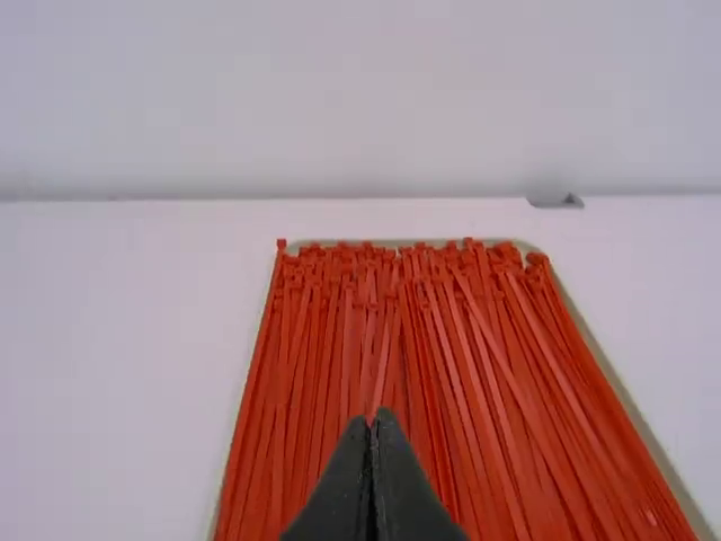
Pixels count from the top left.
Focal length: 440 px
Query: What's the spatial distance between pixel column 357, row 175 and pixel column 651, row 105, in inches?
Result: Close to 14.2 inches.
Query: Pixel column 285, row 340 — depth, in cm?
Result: Looks like 33.2 centimetres.
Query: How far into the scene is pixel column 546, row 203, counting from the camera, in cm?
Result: Its depth is about 56.5 centimetres.
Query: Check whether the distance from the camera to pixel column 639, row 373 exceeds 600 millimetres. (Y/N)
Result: N.
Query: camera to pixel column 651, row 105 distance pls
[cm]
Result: I'd say 51.9 centimetres.
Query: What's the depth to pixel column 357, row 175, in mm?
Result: Approximately 555 millimetres.
